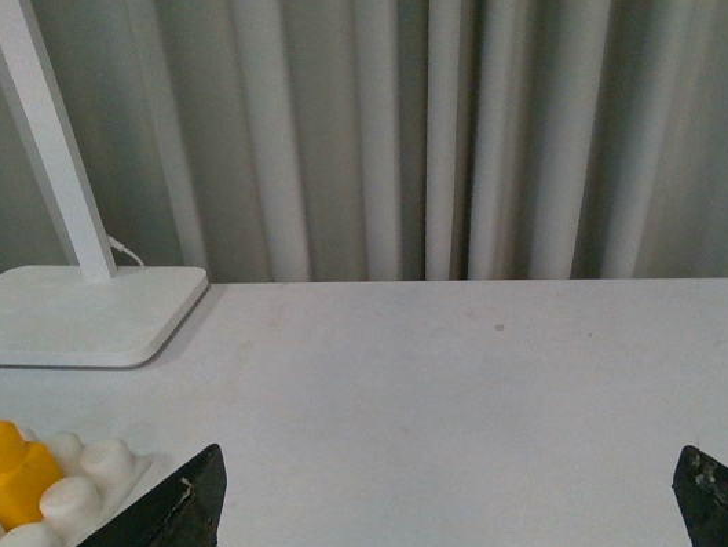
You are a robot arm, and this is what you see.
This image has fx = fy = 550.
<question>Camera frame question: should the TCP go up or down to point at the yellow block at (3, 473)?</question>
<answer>Nudge it down.</answer>
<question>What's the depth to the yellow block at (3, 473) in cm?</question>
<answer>The yellow block at (3, 473) sits about 27.7cm away.</answer>
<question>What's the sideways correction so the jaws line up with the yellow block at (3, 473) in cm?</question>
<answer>Roughly 20.8cm left.</answer>
